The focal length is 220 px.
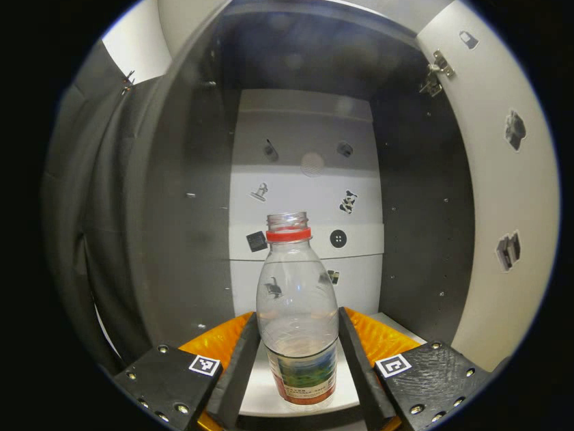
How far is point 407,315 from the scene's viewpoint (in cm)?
34.6

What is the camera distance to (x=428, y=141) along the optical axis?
0.298m

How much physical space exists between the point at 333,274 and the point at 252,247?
0.203 m

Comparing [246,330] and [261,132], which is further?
[261,132]

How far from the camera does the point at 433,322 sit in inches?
10.32

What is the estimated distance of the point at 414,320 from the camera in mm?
318

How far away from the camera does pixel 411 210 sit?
0.369 meters

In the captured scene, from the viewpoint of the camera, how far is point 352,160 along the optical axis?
528 mm

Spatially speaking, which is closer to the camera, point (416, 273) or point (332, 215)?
point (416, 273)

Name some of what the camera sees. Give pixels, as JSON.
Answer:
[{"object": "pale cabinet shelf", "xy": [256, 394]}, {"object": "white cabinet door", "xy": [506, 182]}]

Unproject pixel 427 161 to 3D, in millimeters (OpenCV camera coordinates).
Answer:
(245, -105, 311)

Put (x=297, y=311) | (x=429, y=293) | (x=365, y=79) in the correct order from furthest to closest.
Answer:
(x=365, y=79) > (x=429, y=293) > (x=297, y=311)

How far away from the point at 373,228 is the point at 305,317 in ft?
1.434

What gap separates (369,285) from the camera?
493mm

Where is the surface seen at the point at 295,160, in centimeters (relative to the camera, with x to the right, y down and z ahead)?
(2.1, -15.4, 51.9)

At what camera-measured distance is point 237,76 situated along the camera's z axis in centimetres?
42.0

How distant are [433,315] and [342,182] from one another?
1.314ft

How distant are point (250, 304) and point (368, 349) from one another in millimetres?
443
